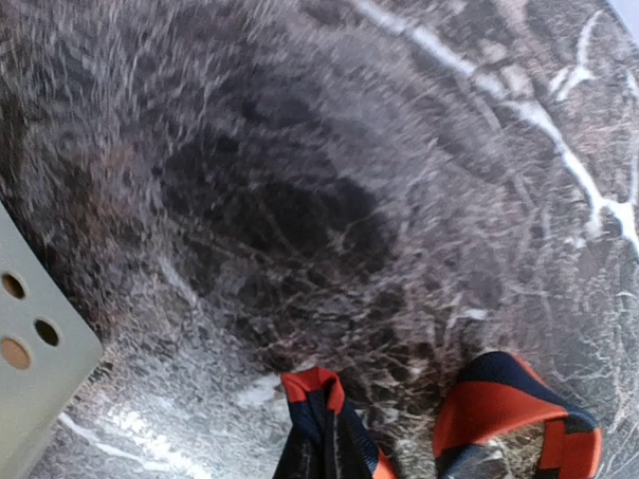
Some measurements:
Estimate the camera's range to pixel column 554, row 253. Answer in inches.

Its depth is about 4.7 in.

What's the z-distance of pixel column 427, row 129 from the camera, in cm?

Maybe 10.6 cm.

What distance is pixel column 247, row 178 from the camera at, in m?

0.098 m.

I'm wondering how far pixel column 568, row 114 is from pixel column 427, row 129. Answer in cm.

Approximately 6.8 cm.

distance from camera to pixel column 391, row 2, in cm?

Roughly 10.1 cm from the viewpoint.

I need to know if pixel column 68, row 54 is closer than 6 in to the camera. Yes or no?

yes

